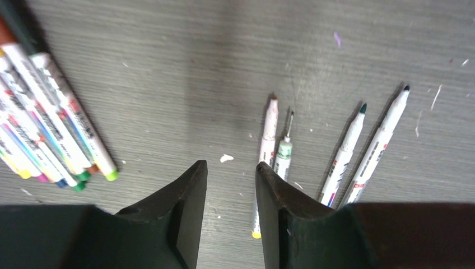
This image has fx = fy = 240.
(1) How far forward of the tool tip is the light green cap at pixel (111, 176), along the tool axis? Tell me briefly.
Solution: 1.7 cm along the approach axis.
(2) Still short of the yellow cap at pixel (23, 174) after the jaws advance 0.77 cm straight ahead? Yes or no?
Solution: Yes.
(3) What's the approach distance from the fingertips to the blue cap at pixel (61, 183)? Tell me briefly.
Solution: Estimated 1.5 cm.
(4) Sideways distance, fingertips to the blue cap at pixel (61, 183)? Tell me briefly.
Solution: It's 13.8 cm to the left.
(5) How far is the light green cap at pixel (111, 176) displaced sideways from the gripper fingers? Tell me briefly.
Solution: Just about 9.4 cm to the left.
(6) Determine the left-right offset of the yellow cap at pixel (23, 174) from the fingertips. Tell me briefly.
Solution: That's 16.5 cm to the left.
